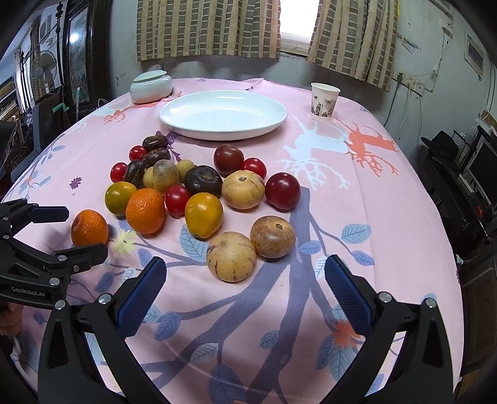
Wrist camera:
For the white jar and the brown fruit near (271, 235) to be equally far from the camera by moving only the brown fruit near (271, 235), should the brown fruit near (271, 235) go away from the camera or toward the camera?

Away from the camera.

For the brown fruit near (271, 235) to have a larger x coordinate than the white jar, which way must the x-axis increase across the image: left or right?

Right.

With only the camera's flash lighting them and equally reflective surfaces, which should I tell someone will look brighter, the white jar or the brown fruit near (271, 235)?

The brown fruit.

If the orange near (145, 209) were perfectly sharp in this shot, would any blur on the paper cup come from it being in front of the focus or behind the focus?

Behind the focus.

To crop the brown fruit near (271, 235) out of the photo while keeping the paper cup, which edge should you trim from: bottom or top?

Bottom.

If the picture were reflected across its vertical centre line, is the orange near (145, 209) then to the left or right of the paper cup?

Right.

